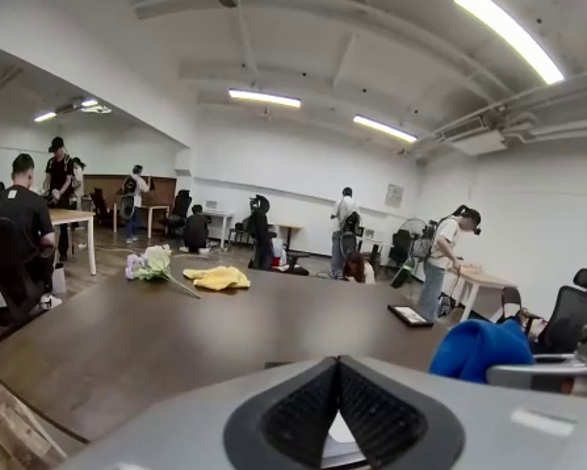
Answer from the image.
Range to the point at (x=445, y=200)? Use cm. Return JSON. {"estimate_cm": 347.2}
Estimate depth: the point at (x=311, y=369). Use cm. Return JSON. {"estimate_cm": 8.7}
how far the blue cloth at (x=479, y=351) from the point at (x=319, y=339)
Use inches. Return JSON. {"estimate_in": 14.4}
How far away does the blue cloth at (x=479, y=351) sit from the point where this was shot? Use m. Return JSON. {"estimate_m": 0.122}
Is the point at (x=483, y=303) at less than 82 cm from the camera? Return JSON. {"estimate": false}
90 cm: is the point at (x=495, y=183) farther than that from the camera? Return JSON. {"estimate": true}
